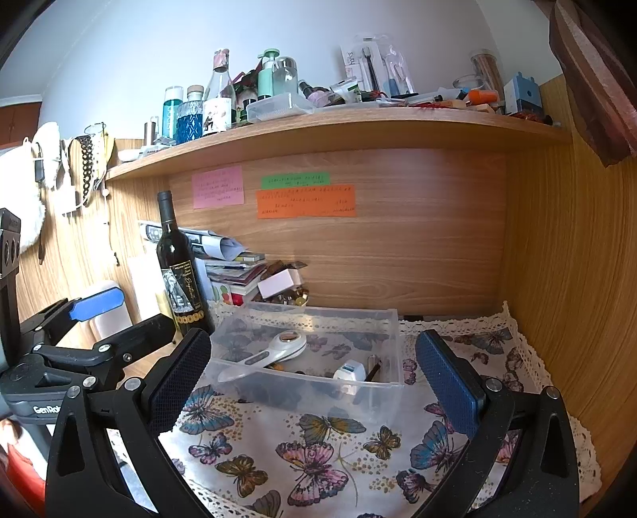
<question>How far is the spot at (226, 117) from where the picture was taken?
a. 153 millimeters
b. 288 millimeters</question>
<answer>b</answer>
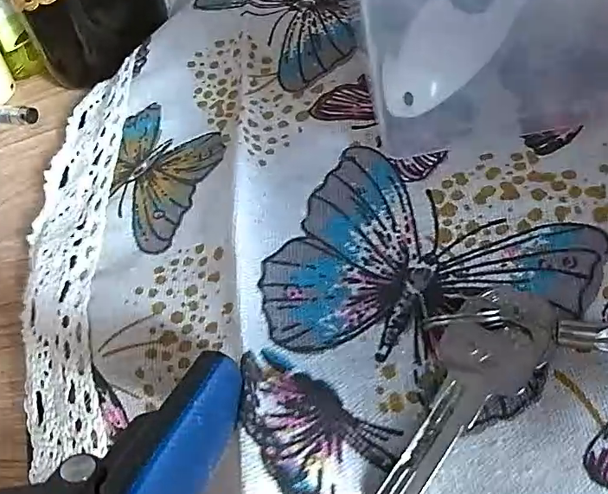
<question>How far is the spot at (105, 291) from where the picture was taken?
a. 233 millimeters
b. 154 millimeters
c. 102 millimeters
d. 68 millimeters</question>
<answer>b</answer>
